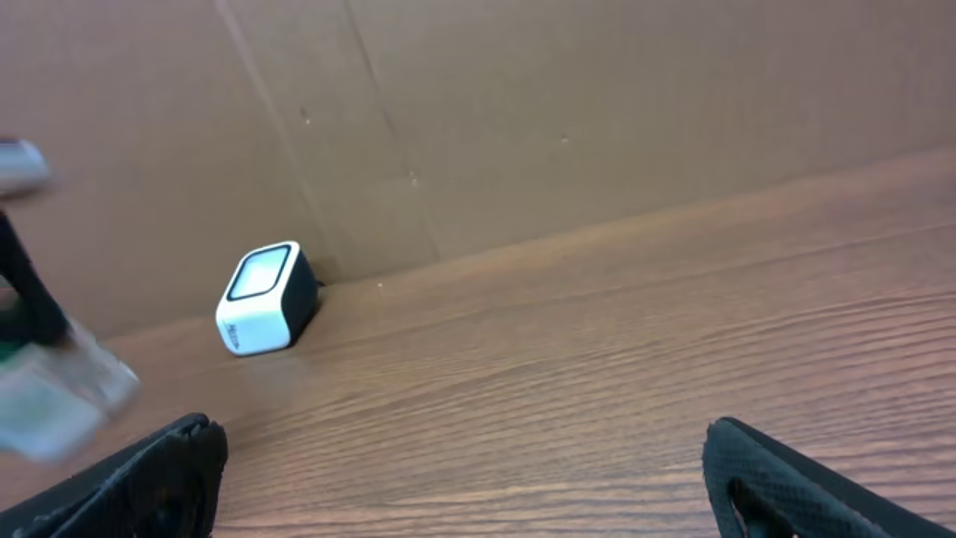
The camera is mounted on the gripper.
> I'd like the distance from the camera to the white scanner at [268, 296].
Roughly 55.2 cm.
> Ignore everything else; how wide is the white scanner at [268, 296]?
Close to 12.7 cm.
